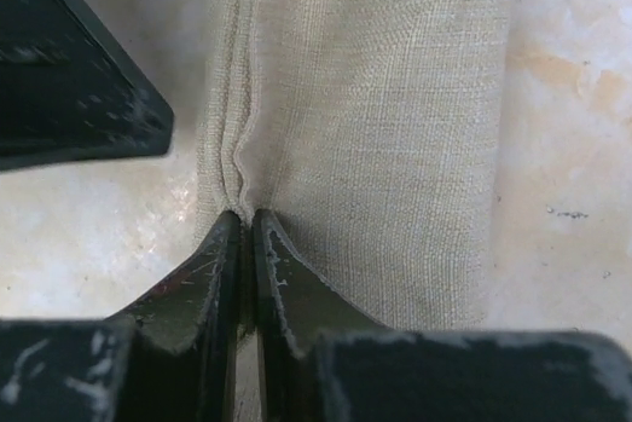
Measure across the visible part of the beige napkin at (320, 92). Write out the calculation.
Physical span ≈ 7.7 cm
Endpoints: (209, 92), (499, 92)
Span in pixels = 499 - 209 = 290 px
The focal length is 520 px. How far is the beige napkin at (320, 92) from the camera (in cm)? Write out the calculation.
Distance = focal length × physical span / span in pixels = 520 × 7.7 / 290 = 13.8 cm
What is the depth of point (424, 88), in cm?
13.4
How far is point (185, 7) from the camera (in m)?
0.154
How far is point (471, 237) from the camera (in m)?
0.137
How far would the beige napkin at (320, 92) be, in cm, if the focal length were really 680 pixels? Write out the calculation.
Distance = focal length × physical span / span in pixels = 680 × 7.7 / 290 = 18.1 cm
